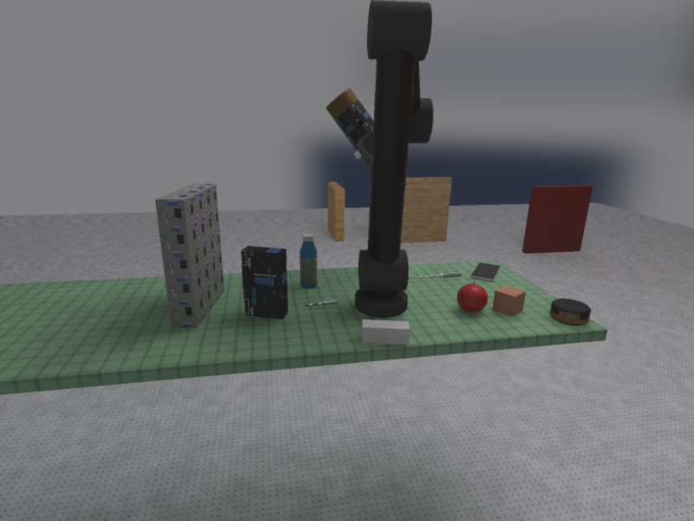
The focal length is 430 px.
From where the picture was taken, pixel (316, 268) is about 1177 mm away.
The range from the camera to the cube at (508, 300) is 1033 mm.
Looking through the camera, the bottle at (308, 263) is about 1157 mm away.
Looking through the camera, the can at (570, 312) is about 989 mm away.
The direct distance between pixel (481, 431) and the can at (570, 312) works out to 863 mm.
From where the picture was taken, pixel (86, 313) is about 1016 mm away.
